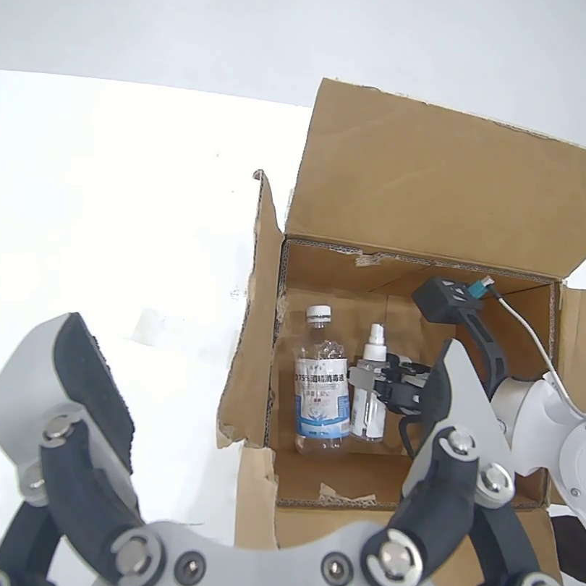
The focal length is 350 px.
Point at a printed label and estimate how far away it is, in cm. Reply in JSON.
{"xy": [323, 400], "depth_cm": 38.5}
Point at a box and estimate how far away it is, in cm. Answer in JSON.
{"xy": [406, 190], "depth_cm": 27.9}
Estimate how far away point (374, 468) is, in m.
0.40
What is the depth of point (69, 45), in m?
0.45
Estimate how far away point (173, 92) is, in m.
0.46
